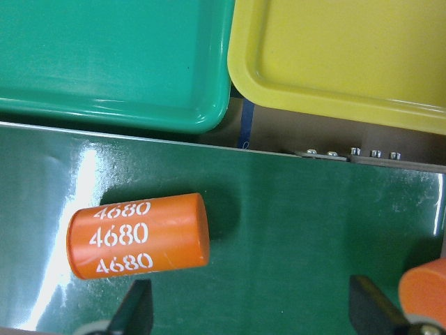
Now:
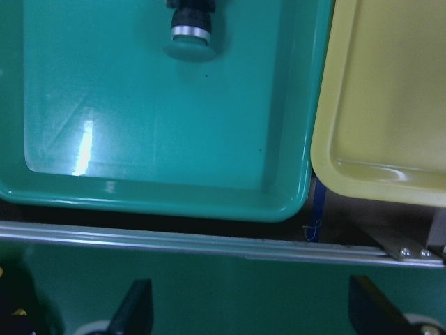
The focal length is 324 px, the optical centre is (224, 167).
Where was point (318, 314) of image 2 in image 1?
[220, 204]
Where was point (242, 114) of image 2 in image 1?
[172, 32]
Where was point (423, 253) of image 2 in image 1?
[330, 153]
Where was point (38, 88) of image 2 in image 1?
out of view
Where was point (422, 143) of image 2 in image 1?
[346, 66]
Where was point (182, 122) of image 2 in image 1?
[116, 39]
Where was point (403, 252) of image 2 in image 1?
[309, 151]
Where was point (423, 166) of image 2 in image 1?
[348, 89]
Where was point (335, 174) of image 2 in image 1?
[251, 83]
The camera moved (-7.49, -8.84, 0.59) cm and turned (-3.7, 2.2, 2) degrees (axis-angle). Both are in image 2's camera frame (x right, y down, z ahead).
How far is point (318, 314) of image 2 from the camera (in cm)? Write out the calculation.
In image 1: (220, 204)
Lens distortion: small
Without the rotation = (220, 204) rotated by (3.7, -2.2, -2) degrees = (209, 183)
Shift in y = 183 - 314 = -131 px
Pixels from centre = 183 - 167 = 16 px
Depth = (focal length × move down - pixels from centre × move ahead) / shift = (324 × (-8.84) - 16 × 0.59) / (-131) = (-2864.16 - 9.44) / (-131) = -2873.6 / (-131) = 21.9 cm
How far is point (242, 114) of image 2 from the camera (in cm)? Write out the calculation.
In image 1: (172, 32)
Lens distortion: small
Without the rotation = (172, 32) rotated by (3.7, -2.2, -2) degrees = (152, 8)
Shift in y = 8 - 114 = -106 px
Pixels from centre = 8 - 167 = -159 px
Depth = (focal length × move down - pixels from centre × move ahead) / shift = (324 × (-8.84) - (-159) × 0.59) / (-106) = (-2864.16 - (-93.81)) / (-106) = -2770.35 / (-106) = 26.1 cm
